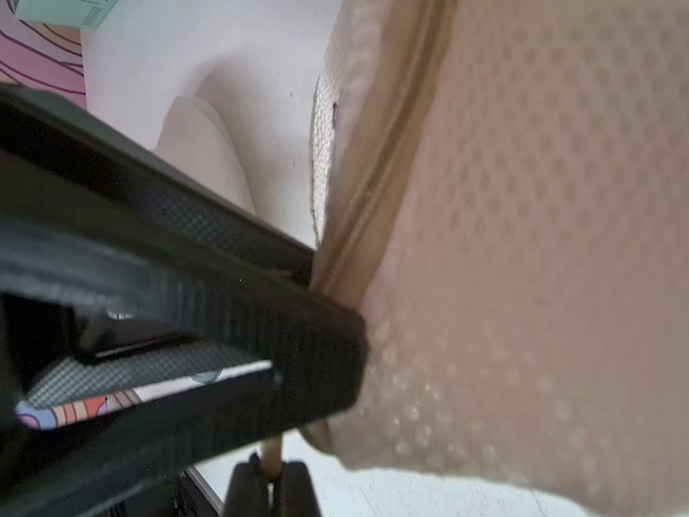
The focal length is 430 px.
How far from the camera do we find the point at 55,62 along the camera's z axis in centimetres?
55.7

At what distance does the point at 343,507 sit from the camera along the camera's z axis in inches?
10.92

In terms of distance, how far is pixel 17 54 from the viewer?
0.53 meters

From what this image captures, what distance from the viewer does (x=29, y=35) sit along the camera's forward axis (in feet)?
1.74

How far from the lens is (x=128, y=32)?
1.392 feet

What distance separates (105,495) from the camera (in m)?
0.08

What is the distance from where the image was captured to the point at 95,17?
464 mm

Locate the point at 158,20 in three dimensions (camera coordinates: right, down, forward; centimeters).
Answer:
(-17.3, -20.5, 37.1)

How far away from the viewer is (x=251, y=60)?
0.28 meters

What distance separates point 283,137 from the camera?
0.27 metres
